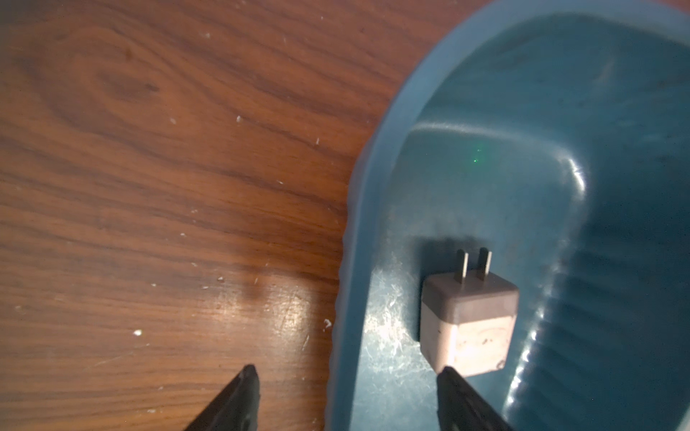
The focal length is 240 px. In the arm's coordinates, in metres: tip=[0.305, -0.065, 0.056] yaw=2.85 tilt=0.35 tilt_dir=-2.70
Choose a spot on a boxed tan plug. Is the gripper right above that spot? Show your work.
Boxed tan plug: pixel (469, 321)
Where the gripper would land: (328, 308)
Gap right in the image ≈ 0.058 m
Gap up in the image ≈ 0.006 m (measured parallel to the ground, though from here the point appears below the landing spot)
Image right, in the arm's axes = (cos(yaw), sin(yaw)) = (cos(2.85), sin(2.85)) = (-0.958, 0.287)
Image up, in the arm's axes = (-sin(yaw), cos(yaw)) = (-0.287, -0.958)
Move = gap right · image right + gap up · image up = 0.058 · (-0.958, 0.287) + 0.006 · (-0.287, -0.958) = (-0.057, 0.011) m
Target = tip + move = (0.305, -0.065) + (-0.057, 0.011) = (0.248, -0.054) m
Distance to move = √((-0.057)² + 0.011²) = 0.058 m
Lined up (within 0.02 m)? 0.058 ≥ 0.02, so no
